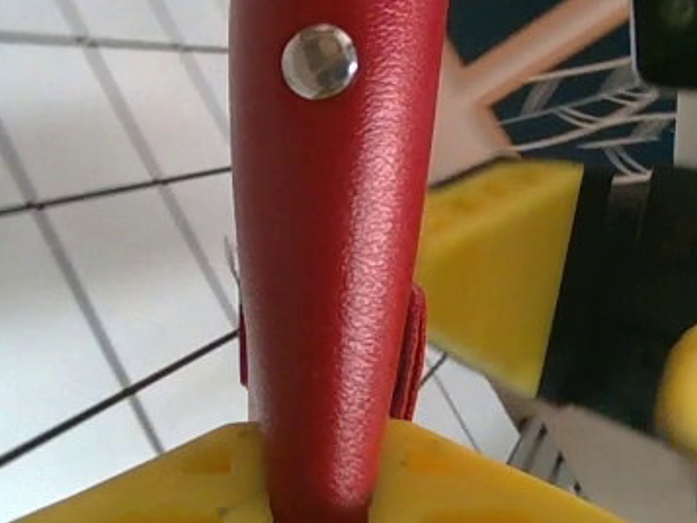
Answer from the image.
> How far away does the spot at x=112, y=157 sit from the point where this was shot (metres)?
Maybe 0.427 metres.
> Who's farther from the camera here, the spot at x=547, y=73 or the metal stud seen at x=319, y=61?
The spot at x=547, y=73 is deeper.
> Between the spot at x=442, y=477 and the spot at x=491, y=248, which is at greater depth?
The spot at x=491, y=248 is further away.
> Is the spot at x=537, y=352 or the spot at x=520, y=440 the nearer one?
It looks like the spot at x=537, y=352 is nearer.
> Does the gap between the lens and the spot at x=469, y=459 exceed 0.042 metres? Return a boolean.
True
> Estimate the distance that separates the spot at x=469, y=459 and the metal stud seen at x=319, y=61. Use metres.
0.044 metres
